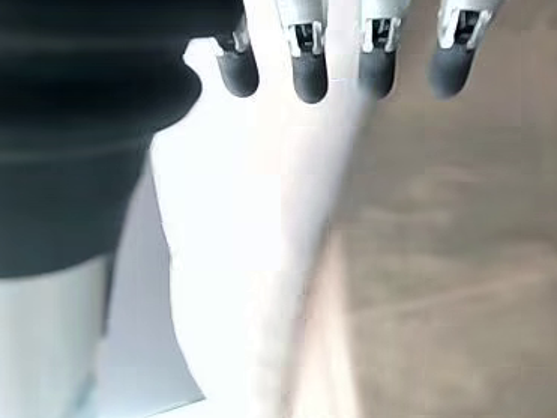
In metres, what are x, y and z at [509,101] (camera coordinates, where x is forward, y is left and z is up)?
(0.287, -0.146, 0.068)

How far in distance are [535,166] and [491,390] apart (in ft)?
0.528

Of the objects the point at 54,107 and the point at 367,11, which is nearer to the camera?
the point at 54,107

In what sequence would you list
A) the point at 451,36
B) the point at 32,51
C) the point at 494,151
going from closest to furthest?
the point at 32,51, the point at 451,36, the point at 494,151

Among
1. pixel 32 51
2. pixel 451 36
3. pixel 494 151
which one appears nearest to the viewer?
pixel 32 51

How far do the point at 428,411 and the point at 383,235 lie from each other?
13.4cm

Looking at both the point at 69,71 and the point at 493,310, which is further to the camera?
the point at 493,310

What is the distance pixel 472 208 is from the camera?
0.300 meters

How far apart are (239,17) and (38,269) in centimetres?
4.6

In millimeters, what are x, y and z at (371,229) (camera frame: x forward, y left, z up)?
(291, -58, -12)

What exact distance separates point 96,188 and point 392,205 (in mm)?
243

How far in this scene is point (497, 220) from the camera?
30.6cm

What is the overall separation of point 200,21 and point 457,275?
286 mm

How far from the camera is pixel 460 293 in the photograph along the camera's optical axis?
0.314 metres

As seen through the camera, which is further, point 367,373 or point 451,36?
point 367,373

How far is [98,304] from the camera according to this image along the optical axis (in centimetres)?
8.3

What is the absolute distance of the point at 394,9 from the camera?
0.472ft

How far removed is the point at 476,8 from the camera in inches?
5.19

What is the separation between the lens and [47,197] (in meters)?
0.062

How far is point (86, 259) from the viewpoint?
0.232ft

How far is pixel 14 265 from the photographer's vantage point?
0.065 metres

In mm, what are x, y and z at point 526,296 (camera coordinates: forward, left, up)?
(324, -171, -60)
